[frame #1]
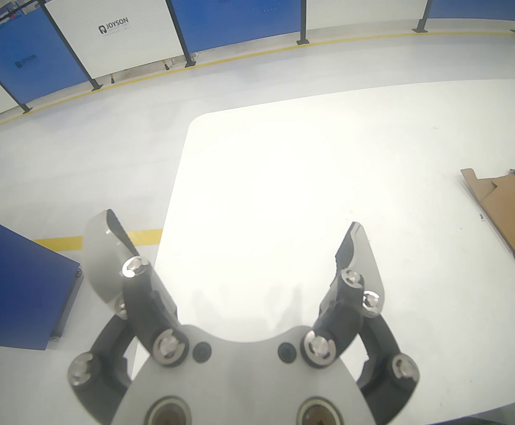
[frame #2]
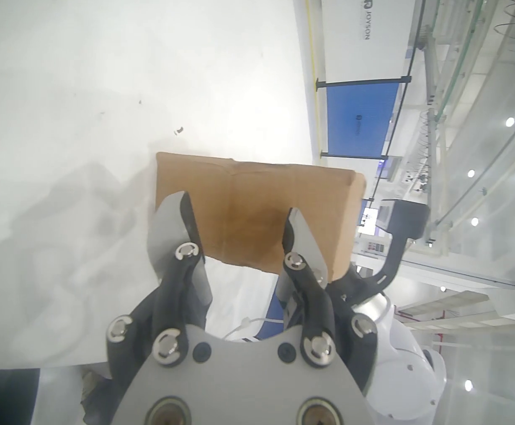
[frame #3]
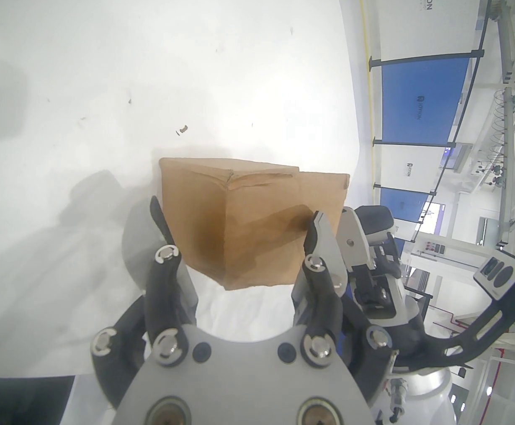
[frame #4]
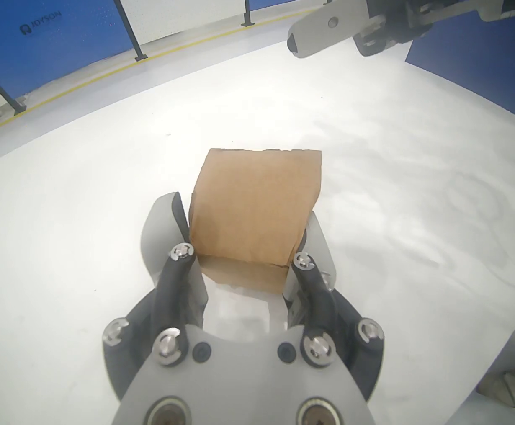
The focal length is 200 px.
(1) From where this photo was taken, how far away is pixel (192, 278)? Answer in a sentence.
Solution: The image puts pixel (192, 278) at a depth of 0.3ft.
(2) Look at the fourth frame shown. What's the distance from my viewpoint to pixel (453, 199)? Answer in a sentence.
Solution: The distance from the camera to pixel (453, 199) is 0.7ft.
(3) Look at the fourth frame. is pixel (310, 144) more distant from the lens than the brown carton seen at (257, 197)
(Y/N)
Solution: Y.
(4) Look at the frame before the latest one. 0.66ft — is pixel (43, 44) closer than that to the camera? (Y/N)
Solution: Y.
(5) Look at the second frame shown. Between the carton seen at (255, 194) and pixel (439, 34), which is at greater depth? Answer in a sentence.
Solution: Between the carton seen at (255, 194) and pixel (439, 34), the more distant from the lens is pixel (439, 34).
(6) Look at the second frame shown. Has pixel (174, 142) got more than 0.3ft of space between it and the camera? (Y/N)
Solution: Y.
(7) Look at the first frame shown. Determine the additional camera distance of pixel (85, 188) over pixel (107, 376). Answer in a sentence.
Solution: Subtracting the depth of pixel (107, 376) from that of pixel (85, 188) gives 4.8ft.
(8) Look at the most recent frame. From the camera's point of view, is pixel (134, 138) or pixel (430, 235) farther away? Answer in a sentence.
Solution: Between pixel (430, 235) and pixel (134, 138), the object deeper in the scene is pixel (134, 138).
